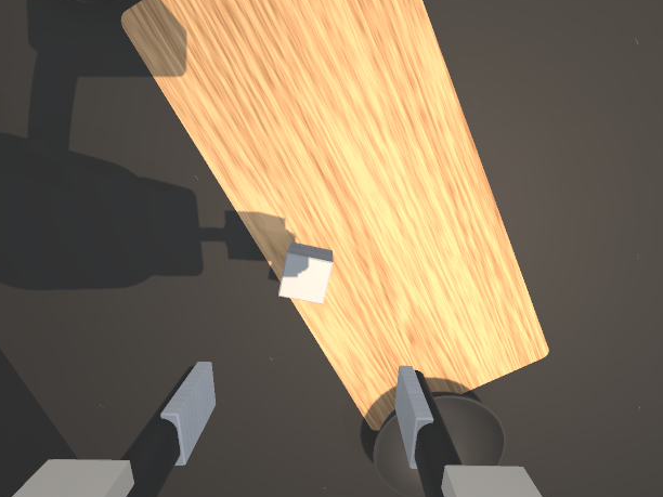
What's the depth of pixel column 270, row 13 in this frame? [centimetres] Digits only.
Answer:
25.9
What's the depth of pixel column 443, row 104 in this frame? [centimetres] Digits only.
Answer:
28.0
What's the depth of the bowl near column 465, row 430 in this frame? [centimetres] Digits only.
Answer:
37.3
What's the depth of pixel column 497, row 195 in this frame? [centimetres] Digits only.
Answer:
30.4
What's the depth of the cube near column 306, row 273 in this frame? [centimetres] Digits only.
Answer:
27.4
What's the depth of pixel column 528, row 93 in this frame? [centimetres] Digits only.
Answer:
28.0
